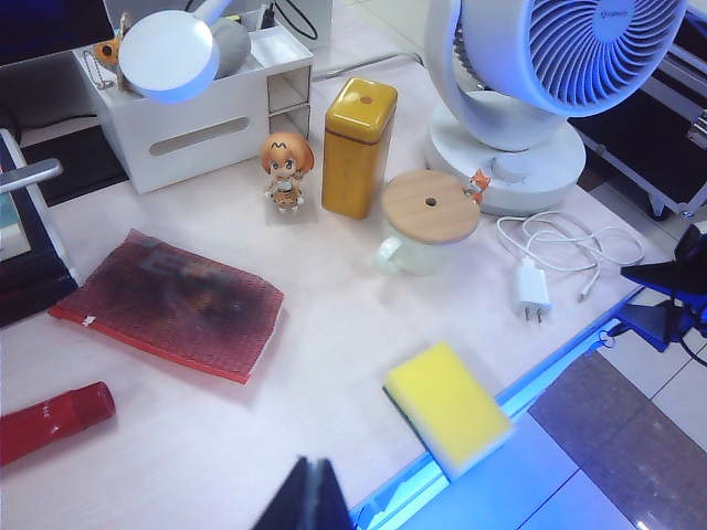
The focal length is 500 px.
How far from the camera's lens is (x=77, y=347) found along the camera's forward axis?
472 millimetres

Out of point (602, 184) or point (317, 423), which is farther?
point (602, 184)

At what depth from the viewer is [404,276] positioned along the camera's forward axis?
1.847 feet

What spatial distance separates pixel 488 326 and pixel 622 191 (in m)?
1.63

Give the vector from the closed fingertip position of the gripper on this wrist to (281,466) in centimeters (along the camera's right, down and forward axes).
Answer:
(-6.0, 13.1, 33.0)

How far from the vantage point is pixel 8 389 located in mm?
440

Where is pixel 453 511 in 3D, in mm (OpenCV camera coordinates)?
(204, 555, 1138)

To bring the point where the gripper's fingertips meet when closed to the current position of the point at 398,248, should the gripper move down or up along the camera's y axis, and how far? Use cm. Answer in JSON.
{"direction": "up", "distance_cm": 5.6}

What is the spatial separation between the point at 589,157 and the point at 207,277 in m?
1.88

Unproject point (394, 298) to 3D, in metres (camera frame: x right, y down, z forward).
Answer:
(0.035, 0.035, 0.542)

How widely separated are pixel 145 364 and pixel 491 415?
317 mm

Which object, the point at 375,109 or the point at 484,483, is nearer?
the point at 375,109

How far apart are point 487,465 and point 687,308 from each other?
78.7cm

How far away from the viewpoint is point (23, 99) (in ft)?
1.94

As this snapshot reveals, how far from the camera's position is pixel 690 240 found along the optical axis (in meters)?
0.59

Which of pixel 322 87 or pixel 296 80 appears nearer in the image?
pixel 296 80

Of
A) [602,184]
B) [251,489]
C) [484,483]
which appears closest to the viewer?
[251,489]

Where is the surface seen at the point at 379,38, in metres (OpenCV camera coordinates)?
(0.029, -0.398, 0.876)

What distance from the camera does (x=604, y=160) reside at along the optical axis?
6.521 ft

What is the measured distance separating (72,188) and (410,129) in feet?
1.46

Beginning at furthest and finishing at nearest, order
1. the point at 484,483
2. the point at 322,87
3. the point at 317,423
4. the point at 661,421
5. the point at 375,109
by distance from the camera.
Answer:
the point at 661,421, the point at 484,483, the point at 322,87, the point at 375,109, the point at 317,423

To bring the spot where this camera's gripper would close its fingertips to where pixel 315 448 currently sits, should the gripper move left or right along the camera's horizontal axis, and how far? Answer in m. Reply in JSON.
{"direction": "left", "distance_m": 0.032}

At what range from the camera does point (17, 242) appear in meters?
0.47

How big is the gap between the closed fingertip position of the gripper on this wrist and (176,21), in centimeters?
33.6

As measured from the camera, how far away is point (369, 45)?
0.86 metres

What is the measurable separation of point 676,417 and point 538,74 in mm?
1234

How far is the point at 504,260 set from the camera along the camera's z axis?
23.30 inches
